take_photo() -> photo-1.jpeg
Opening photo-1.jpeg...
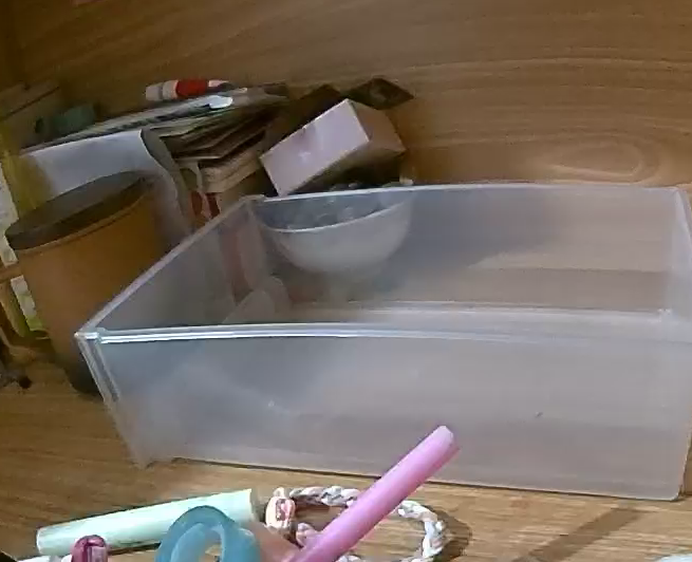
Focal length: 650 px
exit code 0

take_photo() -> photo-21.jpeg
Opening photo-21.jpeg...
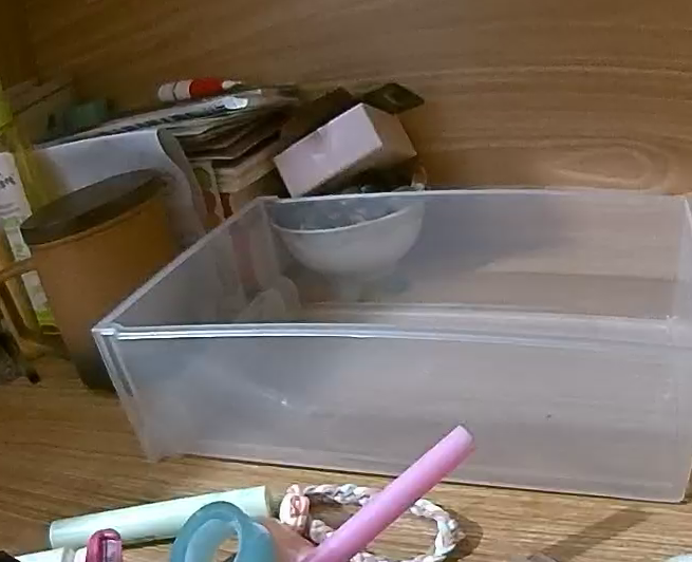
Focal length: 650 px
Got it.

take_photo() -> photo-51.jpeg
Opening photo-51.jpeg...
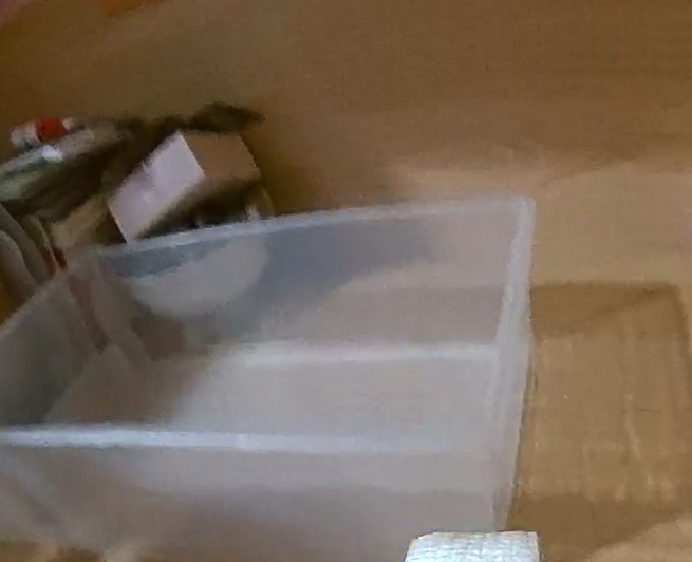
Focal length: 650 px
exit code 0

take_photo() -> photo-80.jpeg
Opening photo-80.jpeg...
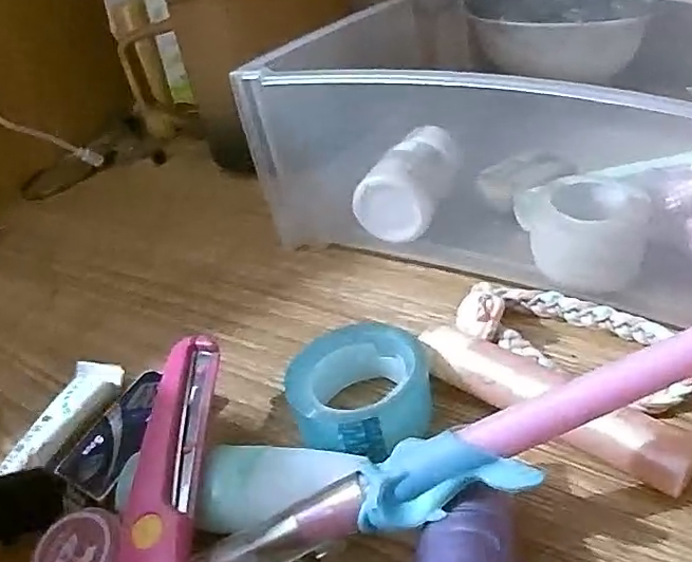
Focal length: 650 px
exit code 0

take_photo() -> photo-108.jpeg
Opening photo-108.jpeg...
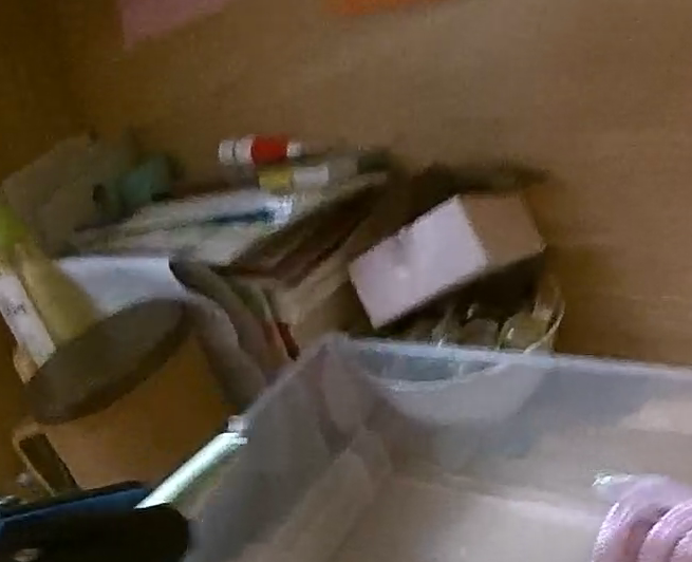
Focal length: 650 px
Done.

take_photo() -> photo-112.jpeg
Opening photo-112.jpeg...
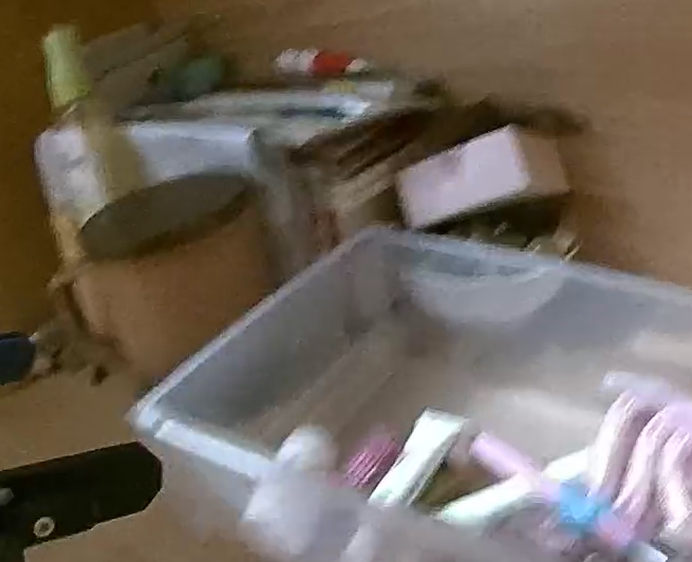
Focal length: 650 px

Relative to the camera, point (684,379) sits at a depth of 26 cm.
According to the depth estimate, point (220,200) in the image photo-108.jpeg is 34 cm from the camera.
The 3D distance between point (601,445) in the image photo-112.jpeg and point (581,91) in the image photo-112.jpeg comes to 21 cm.
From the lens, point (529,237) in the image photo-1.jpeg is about 35 cm away.
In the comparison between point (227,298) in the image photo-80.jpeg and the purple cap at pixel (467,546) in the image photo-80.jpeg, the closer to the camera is the purple cap at pixel (467,546) in the image photo-80.jpeg.
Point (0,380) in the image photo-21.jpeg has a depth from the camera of 44 cm.
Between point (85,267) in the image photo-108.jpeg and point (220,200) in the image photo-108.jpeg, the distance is 8 cm.
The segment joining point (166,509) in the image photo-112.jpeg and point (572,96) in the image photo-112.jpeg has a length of 31 cm.
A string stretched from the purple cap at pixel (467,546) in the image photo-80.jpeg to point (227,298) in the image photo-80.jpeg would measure 16 cm.
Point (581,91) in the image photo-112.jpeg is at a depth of 35 cm.
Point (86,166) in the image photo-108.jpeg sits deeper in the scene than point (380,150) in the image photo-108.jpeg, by 9 cm.
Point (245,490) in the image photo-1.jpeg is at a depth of 25 cm.
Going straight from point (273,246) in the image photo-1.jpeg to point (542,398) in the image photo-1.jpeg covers 24 cm.
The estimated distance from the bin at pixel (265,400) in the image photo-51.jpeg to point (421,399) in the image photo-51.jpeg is 8 cm.
